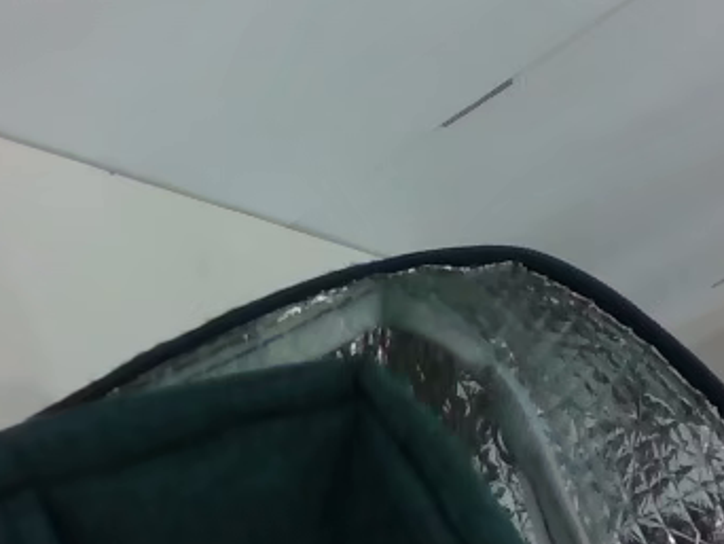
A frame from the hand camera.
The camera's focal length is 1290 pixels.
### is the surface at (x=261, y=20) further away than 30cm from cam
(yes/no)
yes

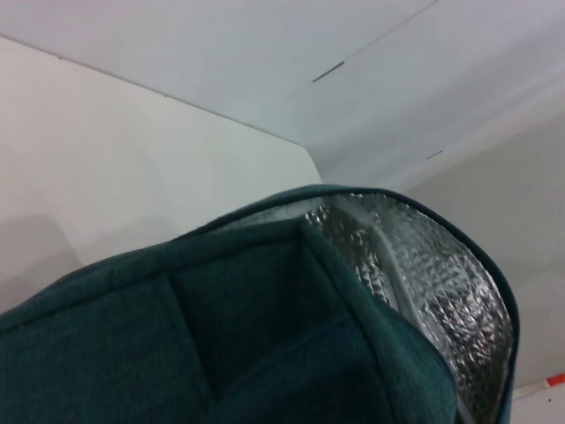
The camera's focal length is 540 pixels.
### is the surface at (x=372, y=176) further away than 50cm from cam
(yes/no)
yes

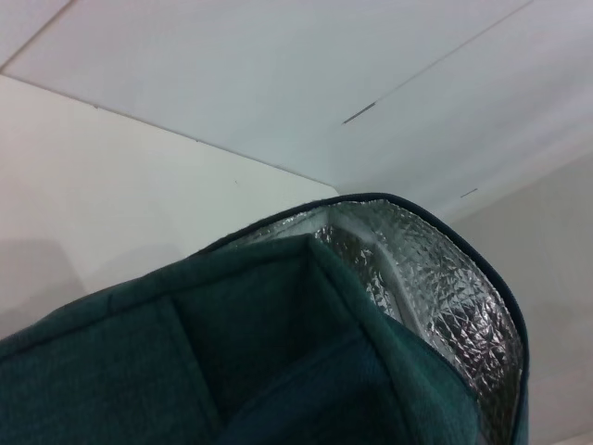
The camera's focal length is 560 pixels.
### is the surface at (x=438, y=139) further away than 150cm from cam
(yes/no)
no

